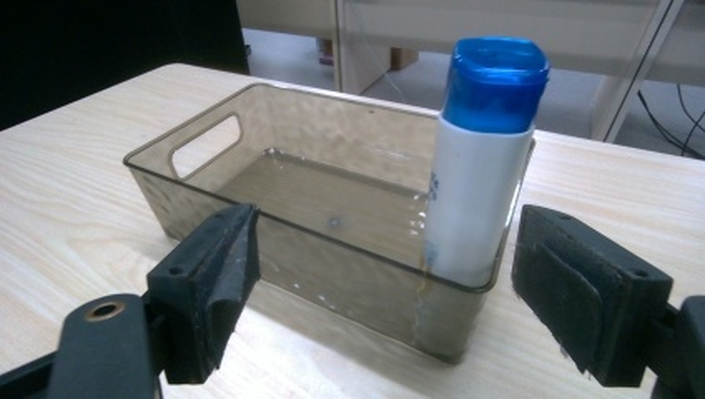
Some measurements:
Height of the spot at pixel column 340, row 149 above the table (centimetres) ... 2.3
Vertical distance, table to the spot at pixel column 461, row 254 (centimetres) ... 9.3
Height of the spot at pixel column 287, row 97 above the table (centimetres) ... 6.9
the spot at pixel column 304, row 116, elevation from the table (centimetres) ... 5.2
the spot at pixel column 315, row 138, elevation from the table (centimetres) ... 2.9
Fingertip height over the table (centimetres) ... 14.0
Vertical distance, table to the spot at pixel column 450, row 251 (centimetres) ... 9.3
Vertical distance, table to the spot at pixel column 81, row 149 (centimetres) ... 0.0
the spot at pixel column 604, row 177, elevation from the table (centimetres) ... 0.0
